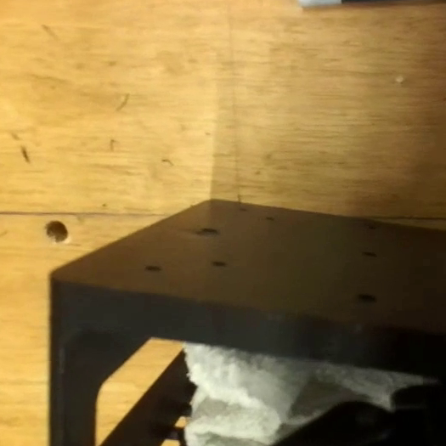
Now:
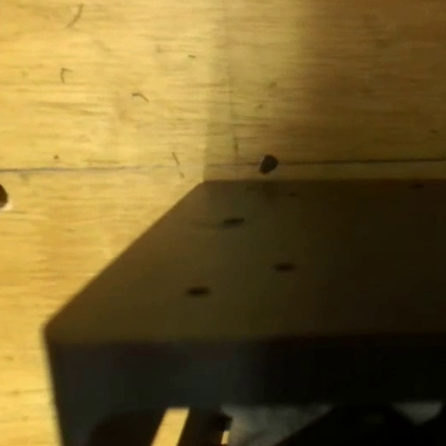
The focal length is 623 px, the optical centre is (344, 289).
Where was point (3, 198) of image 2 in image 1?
[64, 233]
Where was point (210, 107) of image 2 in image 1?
[220, 171]
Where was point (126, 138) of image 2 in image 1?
[156, 193]
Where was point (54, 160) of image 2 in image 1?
[103, 207]
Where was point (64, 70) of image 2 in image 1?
[113, 141]
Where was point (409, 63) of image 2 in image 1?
[375, 142]
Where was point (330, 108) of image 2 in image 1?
[312, 175]
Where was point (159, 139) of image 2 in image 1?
[181, 194]
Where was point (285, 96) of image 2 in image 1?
[278, 165]
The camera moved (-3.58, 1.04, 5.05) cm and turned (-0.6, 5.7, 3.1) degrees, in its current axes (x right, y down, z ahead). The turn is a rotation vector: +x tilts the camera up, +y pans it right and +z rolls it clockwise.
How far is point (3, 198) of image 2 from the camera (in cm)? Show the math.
Same point in image 1: (64, 233)
Lens distortion: small
Without the rotation = (64, 233) rotated by (0.6, -5.7, -3.1) degrees = (-18, 241)
Parallax in y = 241 - 198 = 43 px
Pixels from centre = 241 - 289 = -48 px
Depth = (focal length × move down - pixels from centre × move ahead) / parallax = (623 × 1.04 - (-48) × 5.05) / 43 = (647.92 - (-242.4)) / 43 = 890.32 / 43 = 20.7 cm
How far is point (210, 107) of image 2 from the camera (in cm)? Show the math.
Same point in image 1: (220, 171)
Lens distortion: small
Without the rotation = (220, 171) rotated by (0.6, -5.7, -3.1) degrees = (147, 170)
Parallax in x = 147 - 210 = -63 px
Pixels from centre = 147 - 344 = -197 px
Depth = (focal length × move right - pixels from centre × move ahead) / parallax = (623 × (-3.58) - (-197) × 5.05) / (-63) = (-2230.34 - (-994.85)) / (-63) = -1235.49 / (-63) = 19.6 cm
